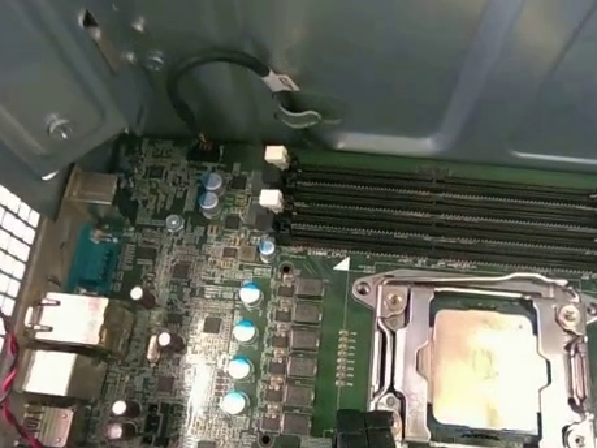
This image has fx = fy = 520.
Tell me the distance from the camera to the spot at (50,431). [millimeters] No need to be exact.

179 mm

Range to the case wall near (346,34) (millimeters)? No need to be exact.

172 mm

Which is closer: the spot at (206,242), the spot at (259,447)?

the spot at (259,447)

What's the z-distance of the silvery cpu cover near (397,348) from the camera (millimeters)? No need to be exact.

195 mm

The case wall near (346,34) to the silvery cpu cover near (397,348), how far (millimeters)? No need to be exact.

115 mm

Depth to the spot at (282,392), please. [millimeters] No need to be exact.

195 mm

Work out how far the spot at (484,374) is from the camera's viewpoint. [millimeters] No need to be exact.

187 mm

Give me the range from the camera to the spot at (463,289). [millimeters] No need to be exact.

202 mm

